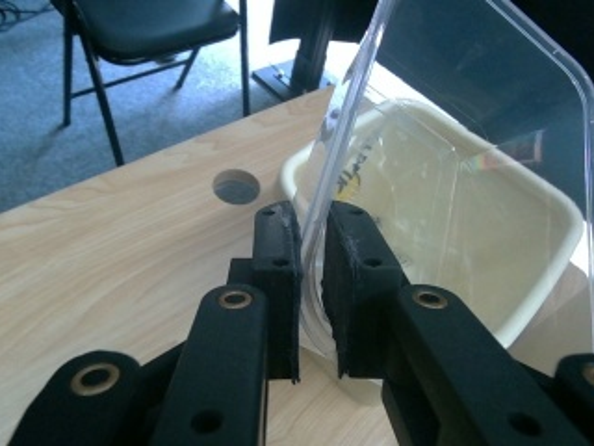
Checking: how far is the spot at pixel column 388, row 175 from my camera right now, in meters? Digits only.
Answer: 0.22
What distance separates the spot at pixel column 145, row 104 from the camera, in meters? Digits only.
Answer: 1.35
Does the spot at pixel column 257, row 179 lie farther from the camera than the spot at pixel column 104, row 64?
Answer: no
How far from the camera would you say the spot at pixel column 108, row 110 is, in meters? Digits only.
Answer: 0.91
distance from camera to the spot at pixel column 0, row 36, in meters? Digits only.
Answer: 1.43
i need the depth for the spot at pixel column 255, row 69
(in meters) Digits only.
Answer: 1.57
How long would a straight line from the spot at pixel column 255, row 69 to the spot at pixel column 108, row 110 be, in meters? Digits only.
Answer: 0.79
